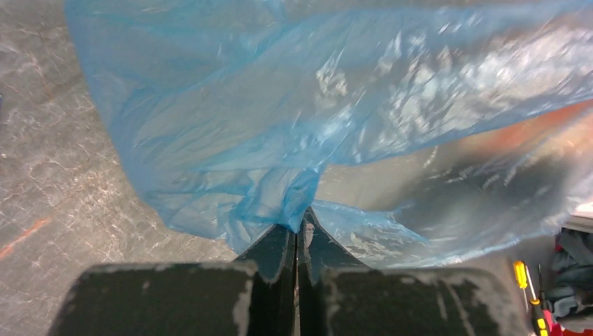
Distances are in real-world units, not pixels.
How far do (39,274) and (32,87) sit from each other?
170 mm

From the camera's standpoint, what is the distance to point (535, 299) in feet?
2.068

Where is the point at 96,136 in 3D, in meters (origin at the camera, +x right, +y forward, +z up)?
(-0.197, 0.287, 0.031)

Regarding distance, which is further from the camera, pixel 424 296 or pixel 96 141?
pixel 96 141

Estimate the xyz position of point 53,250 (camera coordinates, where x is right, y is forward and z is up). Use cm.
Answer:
(-23.1, 27.9, -7.6)

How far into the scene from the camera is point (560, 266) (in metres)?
0.691

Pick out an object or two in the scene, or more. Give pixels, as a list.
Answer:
- bag (280, 105)

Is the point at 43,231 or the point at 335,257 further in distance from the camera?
the point at 43,231

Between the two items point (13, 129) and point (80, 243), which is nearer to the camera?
point (13, 129)

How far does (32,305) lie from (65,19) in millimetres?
262

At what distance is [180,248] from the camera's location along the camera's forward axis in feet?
1.088

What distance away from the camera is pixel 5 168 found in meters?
0.259

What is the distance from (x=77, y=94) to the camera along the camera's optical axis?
27.7cm

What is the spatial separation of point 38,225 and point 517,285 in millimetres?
796

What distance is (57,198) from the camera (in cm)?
27.7

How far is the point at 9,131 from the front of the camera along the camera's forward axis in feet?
0.848

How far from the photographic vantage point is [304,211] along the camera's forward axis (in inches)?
4.96

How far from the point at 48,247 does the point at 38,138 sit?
0.101 m
